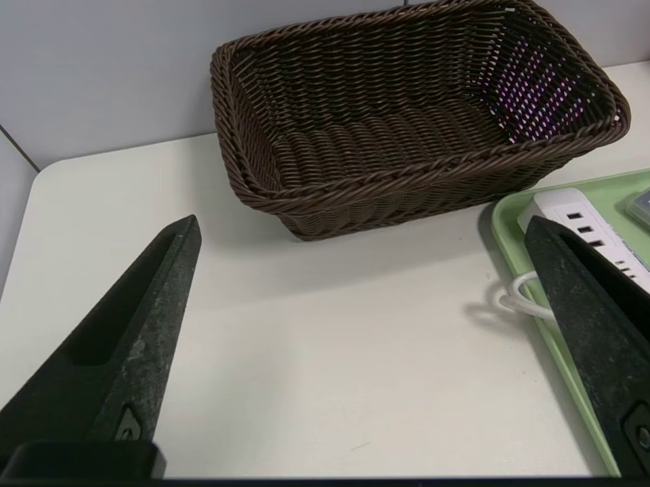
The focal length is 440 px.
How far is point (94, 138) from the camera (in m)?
0.46
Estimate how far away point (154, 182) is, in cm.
44.2
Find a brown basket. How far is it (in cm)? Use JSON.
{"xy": [401, 112], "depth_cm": 45.8}
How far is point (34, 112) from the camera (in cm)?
42.0
